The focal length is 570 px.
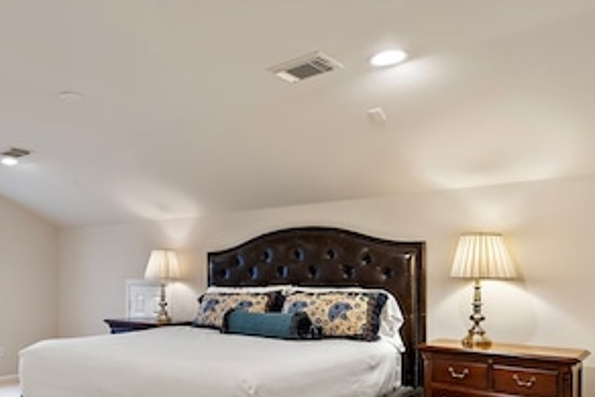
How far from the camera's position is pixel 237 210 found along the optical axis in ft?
17.4

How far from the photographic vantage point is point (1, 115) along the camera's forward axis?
3688 millimetres

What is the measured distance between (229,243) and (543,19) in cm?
322

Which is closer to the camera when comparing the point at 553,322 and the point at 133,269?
the point at 553,322

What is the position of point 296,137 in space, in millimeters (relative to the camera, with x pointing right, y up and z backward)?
(-44, 392, -4075)

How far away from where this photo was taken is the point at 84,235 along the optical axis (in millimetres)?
6406

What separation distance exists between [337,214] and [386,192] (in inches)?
17.2

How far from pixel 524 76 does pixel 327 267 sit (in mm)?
2024

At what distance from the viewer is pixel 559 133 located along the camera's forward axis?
11.9 ft

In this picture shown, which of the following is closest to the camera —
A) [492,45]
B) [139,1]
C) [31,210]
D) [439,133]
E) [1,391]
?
[139,1]

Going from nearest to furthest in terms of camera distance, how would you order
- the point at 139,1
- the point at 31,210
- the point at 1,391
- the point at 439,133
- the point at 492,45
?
the point at 139,1
the point at 492,45
the point at 439,133
the point at 1,391
the point at 31,210

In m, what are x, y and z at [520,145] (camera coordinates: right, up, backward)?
(1.23, 0.27, -3.78)

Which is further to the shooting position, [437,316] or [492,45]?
[437,316]

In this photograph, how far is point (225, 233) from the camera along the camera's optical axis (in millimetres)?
5397

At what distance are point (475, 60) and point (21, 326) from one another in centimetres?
535

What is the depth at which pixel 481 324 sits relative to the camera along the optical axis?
4100 millimetres

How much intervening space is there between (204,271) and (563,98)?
10.7 ft

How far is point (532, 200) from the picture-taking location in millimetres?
4054

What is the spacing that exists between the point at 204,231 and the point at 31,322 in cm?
257

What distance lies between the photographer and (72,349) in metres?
3.15

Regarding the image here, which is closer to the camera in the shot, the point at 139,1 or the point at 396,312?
the point at 139,1

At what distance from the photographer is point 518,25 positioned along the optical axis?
2.87m

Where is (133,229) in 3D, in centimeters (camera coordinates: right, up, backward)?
(-178, -33, -602)
